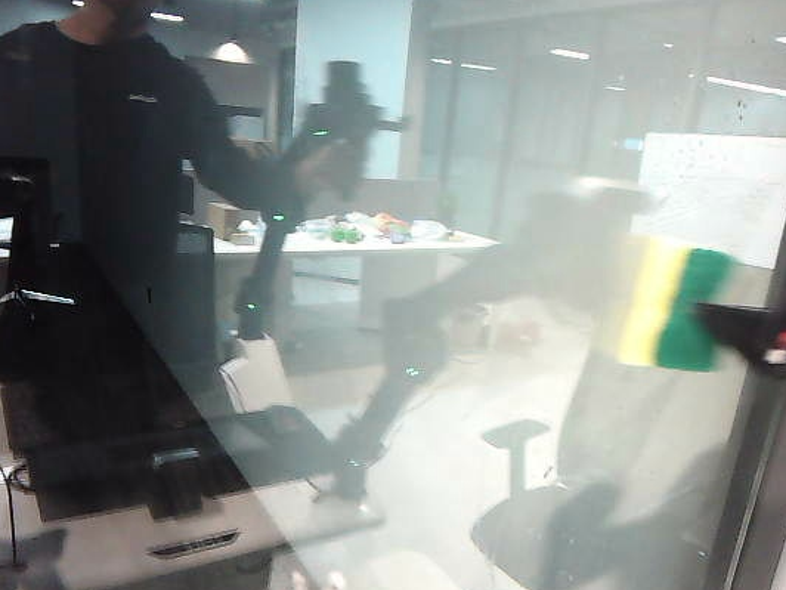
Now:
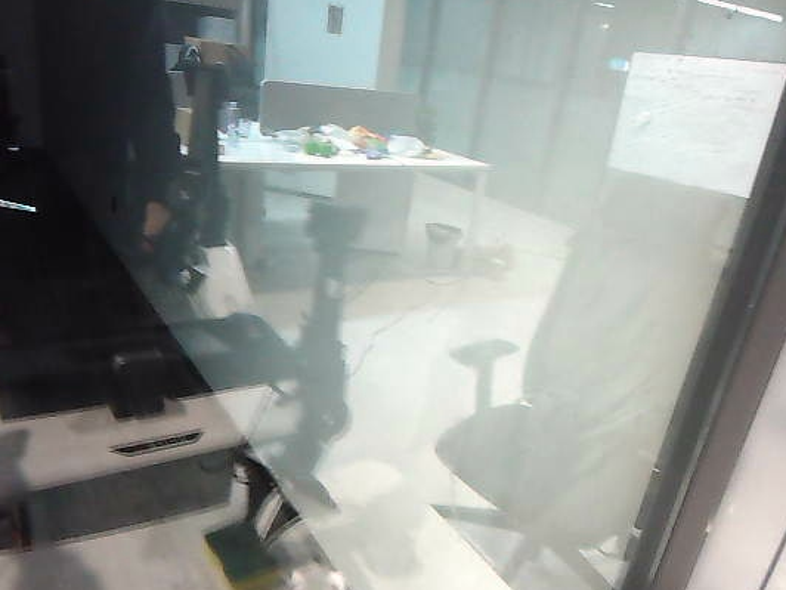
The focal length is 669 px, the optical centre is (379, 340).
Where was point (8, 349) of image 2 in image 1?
[47, 444]
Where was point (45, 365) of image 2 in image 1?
[82, 459]
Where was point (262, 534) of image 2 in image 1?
out of view
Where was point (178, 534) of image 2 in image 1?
out of view
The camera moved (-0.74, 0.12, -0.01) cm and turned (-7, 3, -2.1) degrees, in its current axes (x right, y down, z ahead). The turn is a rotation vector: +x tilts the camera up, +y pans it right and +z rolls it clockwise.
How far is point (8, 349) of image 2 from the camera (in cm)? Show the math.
In image 1: (47, 444)
Lens distortion: small
Corrected for the turn = (47, 444) rotated by (7, -3, 2.1) degrees = (4, 350)
Shift in x = 4 - 8 = -4 px, too small to triangulate
Depth by eye ≈ 120.5 cm
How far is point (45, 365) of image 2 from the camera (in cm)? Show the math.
In image 1: (82, 459)
Lens distortion: small
Corrected for the turn = (82, 459) rotated by (7, -3, 2.1) degrees = (41, 366)
Shift in x = 41 - 45 = -4 px, too small to triangulate
Depth by eye ≈ 117.0 cm
